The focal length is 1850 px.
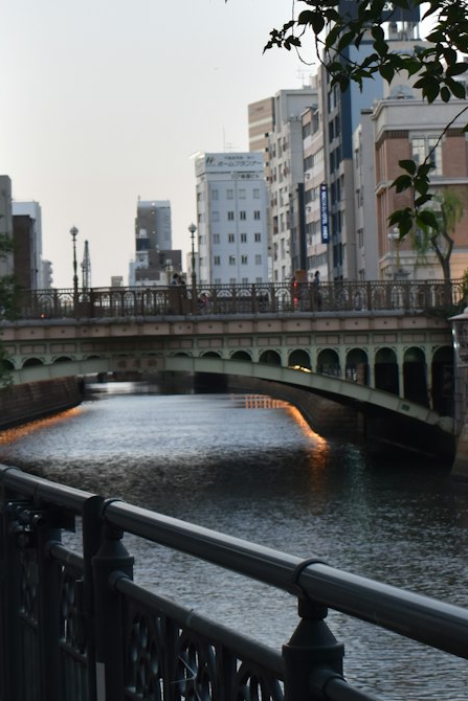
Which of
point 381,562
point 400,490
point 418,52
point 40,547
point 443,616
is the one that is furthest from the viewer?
point 400,490

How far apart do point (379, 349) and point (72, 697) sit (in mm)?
57337

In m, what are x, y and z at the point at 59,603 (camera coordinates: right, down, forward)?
(-0.54, 0.77, 5.73)

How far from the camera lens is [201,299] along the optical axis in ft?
205

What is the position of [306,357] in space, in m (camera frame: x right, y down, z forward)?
(2.42, 0.22, 62.25)

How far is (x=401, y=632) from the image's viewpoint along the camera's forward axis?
2.99m

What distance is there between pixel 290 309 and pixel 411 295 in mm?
4571

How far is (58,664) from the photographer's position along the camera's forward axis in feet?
18.5

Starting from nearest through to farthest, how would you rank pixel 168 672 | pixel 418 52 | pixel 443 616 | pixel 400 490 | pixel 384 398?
pixel 443 616 → pixel 168 672 → pixel 418 52 → pixel 400 490 → pixel 384 398

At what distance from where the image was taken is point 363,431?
76581 mm

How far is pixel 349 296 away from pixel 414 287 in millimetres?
2278

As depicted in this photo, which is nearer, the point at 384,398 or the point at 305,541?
the point at 305,541

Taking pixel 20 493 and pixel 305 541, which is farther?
pixel 305 541

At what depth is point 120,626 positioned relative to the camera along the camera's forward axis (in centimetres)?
488

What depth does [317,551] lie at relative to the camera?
33160 millimetres

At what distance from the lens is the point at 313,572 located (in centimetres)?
337

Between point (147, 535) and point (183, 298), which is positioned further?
point (183, 298)

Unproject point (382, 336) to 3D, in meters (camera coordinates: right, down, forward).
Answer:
(4.98, -0.48, 62.21)

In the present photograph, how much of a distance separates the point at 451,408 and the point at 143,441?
14.9m

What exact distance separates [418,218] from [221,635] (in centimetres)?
523

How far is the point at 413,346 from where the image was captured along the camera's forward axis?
6224 cm

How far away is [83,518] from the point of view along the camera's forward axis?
513 cm

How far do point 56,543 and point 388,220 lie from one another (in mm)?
3492
